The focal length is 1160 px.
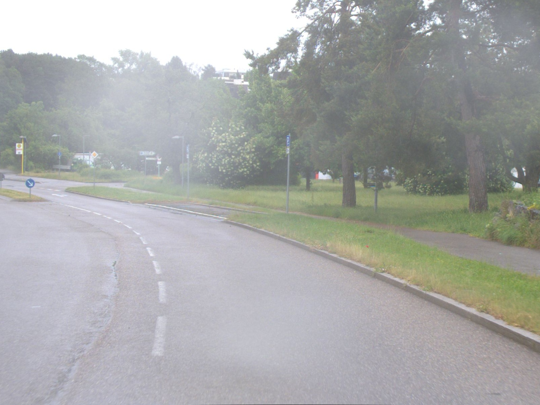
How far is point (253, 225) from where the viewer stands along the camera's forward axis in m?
36.3

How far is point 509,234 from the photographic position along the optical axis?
84.8 feet

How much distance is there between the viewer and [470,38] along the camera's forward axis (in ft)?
118

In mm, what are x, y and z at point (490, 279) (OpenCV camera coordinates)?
(2978, 1037, 15566)

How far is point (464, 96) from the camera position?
37395mm

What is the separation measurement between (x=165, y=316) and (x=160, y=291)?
2.70 metres

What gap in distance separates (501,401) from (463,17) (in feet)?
105

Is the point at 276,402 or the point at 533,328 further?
the point at 533,328

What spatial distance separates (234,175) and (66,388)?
232 ft

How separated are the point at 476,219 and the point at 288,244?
27.5 ft

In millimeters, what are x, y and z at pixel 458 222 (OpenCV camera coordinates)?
(5368, 580, 32868)

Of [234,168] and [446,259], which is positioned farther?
[234,168]

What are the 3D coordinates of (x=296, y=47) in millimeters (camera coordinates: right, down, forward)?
(1154, -6633, 49681)

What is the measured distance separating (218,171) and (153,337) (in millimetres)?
67266

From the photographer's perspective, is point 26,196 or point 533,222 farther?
point 26,196

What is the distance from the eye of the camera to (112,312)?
550 inches

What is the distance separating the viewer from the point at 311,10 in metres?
51.4

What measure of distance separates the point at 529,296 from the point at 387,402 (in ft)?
19.0

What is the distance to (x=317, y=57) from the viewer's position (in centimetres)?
4976

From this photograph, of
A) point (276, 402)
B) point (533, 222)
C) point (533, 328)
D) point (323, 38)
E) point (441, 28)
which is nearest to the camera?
point (276, 402)

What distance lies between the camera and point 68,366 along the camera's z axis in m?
9.91

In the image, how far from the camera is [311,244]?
25.6m

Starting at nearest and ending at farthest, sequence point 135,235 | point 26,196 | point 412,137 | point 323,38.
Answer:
1. point 135,235
2. point 412,137
3. point 323,38
4. point 26,196
